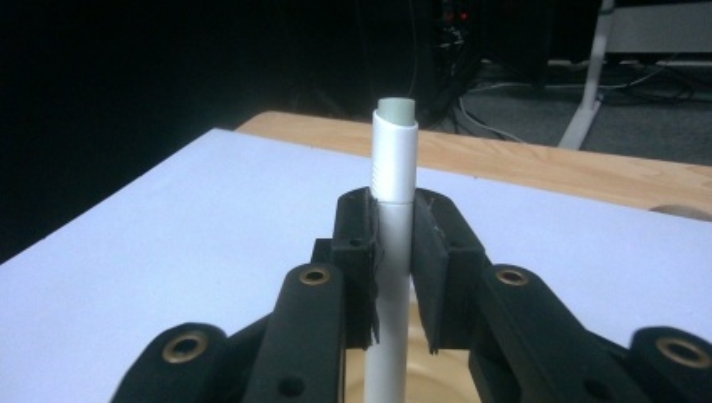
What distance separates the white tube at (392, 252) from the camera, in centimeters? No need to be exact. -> 9 centimeters
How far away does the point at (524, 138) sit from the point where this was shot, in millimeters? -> 1457 millimeters
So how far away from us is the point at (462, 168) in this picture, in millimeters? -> 385 millimeters
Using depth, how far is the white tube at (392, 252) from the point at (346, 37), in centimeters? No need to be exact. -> 148 centimeters
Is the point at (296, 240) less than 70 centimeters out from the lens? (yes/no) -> yes
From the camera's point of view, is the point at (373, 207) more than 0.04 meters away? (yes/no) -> yes
